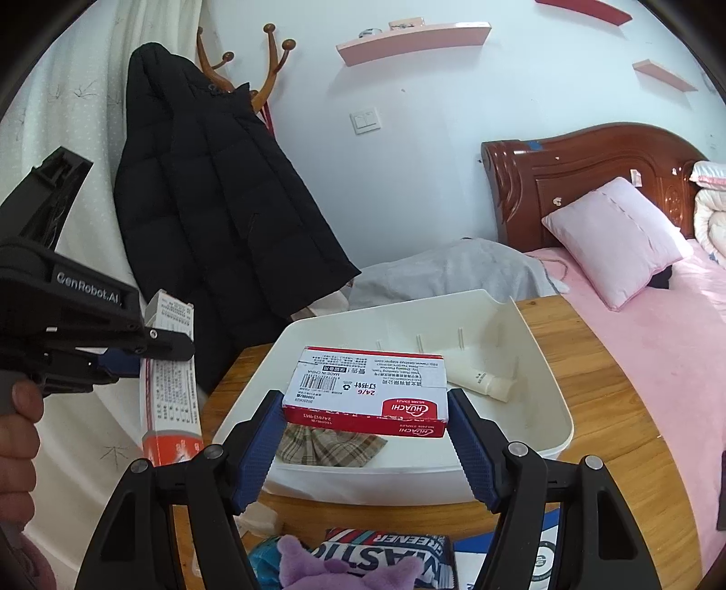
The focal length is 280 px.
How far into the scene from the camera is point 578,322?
340 millimetres

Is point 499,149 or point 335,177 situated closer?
point 499,149

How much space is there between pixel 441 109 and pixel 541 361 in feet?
2.852

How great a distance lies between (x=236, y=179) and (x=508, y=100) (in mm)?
869

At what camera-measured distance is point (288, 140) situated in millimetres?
797

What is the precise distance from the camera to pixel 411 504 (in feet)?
0.674

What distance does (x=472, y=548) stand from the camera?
0.138 meters

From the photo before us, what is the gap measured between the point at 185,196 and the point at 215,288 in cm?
20.1

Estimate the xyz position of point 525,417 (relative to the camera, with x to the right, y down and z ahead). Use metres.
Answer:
(0.159, 0.096, 0.240)

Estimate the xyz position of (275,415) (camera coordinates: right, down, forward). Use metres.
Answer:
(-0.035, 0.035, 0.099)

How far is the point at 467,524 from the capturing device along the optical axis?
0.180m

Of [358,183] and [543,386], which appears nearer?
[543,386]

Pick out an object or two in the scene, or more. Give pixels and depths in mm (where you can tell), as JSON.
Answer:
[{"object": "flat red-and-white staple box", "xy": [368, 390], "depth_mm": 111}, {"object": "plaid bow", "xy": [327, 447], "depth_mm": 275}, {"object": "printed packet", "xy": [386, 552], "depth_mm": 148}, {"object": "white bin", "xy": [551, 409], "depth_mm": 182}, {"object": "purple plush toy", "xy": [327, 567]}, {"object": "white tube", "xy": [477, 379], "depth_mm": 296}]

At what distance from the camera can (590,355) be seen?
282 mm

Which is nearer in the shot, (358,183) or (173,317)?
(173,317)

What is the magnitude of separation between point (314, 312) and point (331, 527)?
1.355 feet

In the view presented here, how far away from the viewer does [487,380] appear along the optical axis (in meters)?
0.290

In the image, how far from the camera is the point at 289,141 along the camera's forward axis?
2.623 feet
